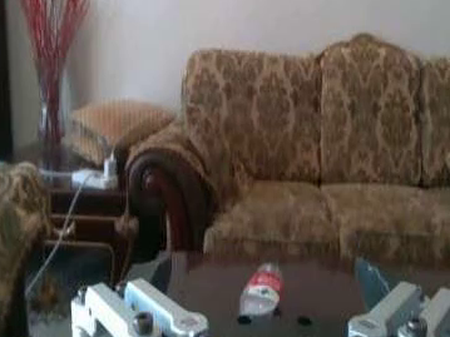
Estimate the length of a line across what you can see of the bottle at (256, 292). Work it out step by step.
True span ≈ 8.9 cm
Edge pixels: (242, 292), (282, 292)
Span in the image = 282 − 242 = 40 px
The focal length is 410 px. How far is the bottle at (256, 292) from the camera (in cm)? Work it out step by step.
Depth = focal length × true span / span in the image = 410 × 8.9 / 40 = 91.2 cm
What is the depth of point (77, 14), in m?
2.406
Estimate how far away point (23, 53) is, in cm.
249.9
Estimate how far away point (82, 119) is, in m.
2.053
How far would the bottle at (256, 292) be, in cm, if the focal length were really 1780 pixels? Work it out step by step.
Depth = focal length × true span / span in the image = 1780 × 8.9 / 40 = 396.1 cm
